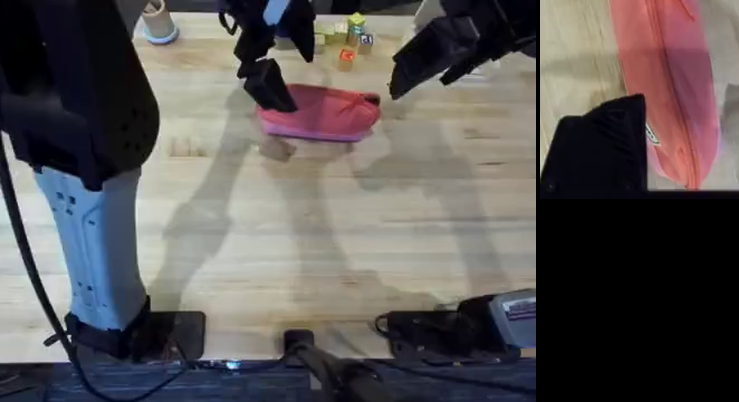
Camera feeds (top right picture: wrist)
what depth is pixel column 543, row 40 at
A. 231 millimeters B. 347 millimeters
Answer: B
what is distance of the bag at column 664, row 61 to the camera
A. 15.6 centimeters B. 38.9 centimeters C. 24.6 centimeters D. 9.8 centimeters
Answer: C
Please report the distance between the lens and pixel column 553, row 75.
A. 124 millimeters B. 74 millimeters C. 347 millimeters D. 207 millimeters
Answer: C
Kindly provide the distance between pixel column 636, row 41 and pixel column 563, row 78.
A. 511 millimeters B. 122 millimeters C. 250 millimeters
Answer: B
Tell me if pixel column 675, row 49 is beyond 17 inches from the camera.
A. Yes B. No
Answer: B
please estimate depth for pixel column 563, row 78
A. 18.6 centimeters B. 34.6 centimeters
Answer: B
